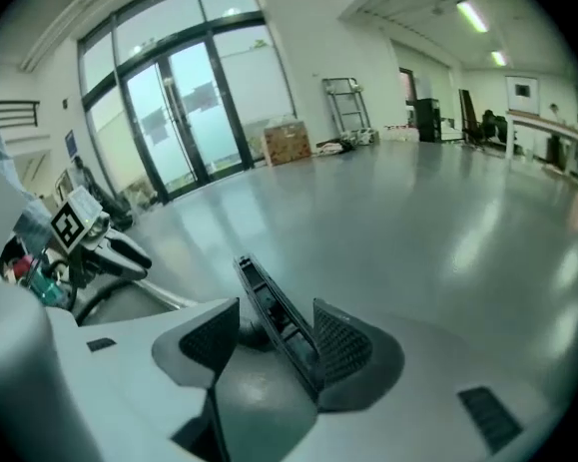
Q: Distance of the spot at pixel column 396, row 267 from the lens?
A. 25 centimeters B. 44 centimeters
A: A
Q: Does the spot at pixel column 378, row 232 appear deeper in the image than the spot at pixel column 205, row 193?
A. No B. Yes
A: A
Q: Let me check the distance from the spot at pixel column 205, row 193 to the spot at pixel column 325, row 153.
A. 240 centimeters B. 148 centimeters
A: B
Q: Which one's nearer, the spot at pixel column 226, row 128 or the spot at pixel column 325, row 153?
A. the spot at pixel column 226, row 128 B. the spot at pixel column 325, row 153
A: B
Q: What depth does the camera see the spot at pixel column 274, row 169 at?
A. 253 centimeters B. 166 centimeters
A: B
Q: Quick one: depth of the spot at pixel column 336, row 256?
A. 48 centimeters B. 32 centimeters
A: B
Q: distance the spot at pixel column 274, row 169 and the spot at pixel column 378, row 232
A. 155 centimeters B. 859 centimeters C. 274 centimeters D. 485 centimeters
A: A
